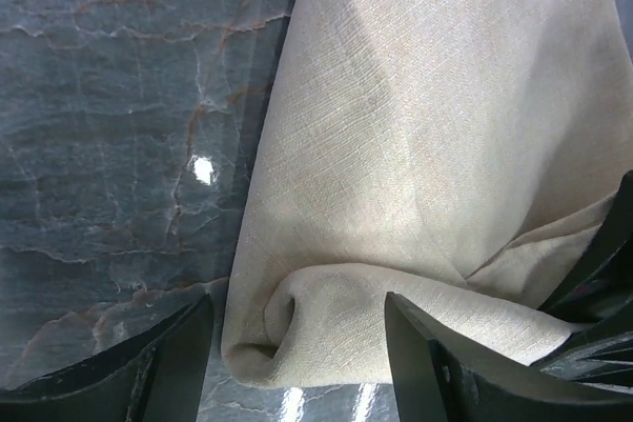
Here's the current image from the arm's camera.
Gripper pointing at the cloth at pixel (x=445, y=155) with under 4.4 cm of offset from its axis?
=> No.
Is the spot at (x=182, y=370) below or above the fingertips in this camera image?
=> Below.
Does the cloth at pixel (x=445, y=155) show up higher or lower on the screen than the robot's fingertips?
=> Higher.
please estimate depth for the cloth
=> 18.6 cm.
